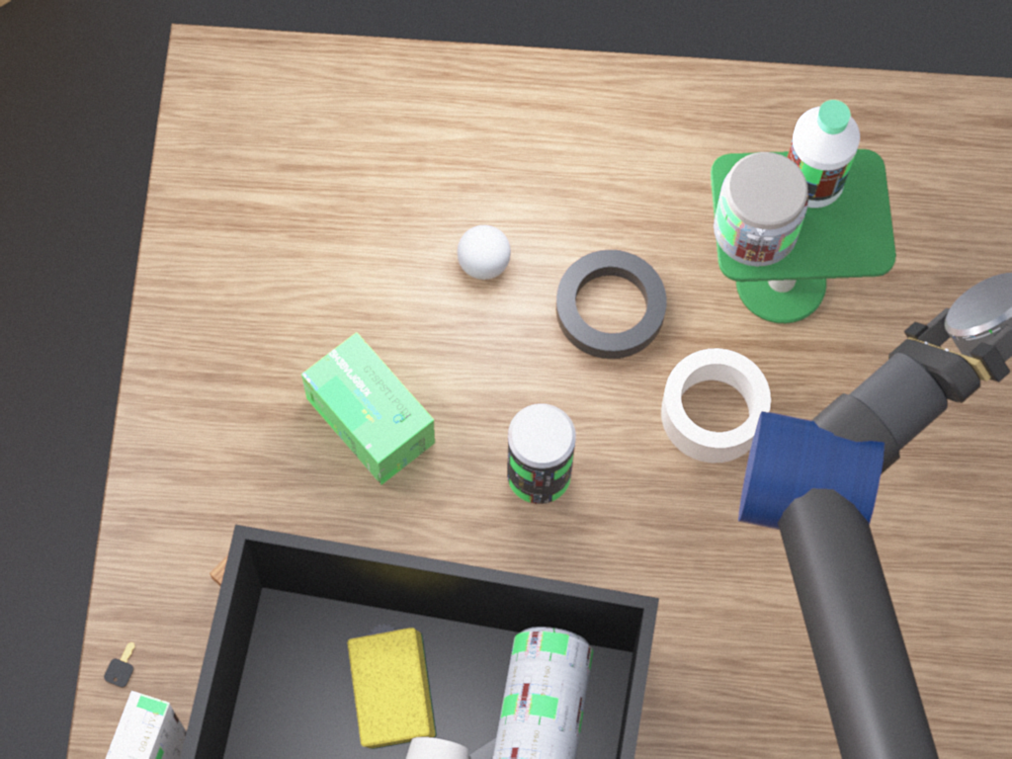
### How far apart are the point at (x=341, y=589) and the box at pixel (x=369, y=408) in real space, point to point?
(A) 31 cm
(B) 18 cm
B

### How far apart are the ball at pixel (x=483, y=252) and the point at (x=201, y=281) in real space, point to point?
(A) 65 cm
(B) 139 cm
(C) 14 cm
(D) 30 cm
D

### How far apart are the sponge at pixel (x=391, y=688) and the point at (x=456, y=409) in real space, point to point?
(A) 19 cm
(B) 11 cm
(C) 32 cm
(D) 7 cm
C

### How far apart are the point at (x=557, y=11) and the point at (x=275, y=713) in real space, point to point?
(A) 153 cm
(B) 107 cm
A

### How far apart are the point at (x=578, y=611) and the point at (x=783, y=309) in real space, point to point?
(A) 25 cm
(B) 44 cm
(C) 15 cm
B

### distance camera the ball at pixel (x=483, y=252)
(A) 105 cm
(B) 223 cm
B

